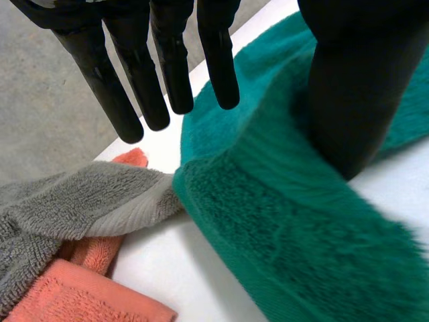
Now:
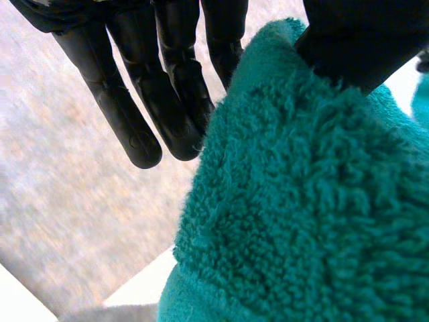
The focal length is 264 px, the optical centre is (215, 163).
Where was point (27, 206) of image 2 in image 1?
out of view
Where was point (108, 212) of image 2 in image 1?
[22, 101]
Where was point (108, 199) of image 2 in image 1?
[16, 83]
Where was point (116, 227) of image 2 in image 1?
[36, 119]
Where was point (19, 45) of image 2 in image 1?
out of view
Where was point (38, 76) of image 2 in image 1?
out of view
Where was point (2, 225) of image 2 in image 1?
out of view
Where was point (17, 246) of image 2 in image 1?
out of view
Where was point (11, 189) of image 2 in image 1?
out of view
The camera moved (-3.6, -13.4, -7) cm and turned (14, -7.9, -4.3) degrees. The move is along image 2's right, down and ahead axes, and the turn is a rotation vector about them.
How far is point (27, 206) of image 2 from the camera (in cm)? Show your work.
Same point in image 1: out of view, so can't triangulate
Depth ≈ 58.3 cm
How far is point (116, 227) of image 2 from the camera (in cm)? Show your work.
Same point in image 1: (36, 119)
Lens distortion: small
Without the rotation = (36, 119) rotated by (-14, 7.9, 4.3) degrees = (88, 174)
Parallax in y = 174 − 227 = -53 px
Pixels from centre = 174 − 163 = 11 px
Depth = (focal length × move down − pixels from centre × move ahead) / parallax = (264 × (-13.4) − 11 × (-7)) / (-53) = (-3537.6 − (-77)) / (-53) = -3460.6 / (-53) = 65.3 cm
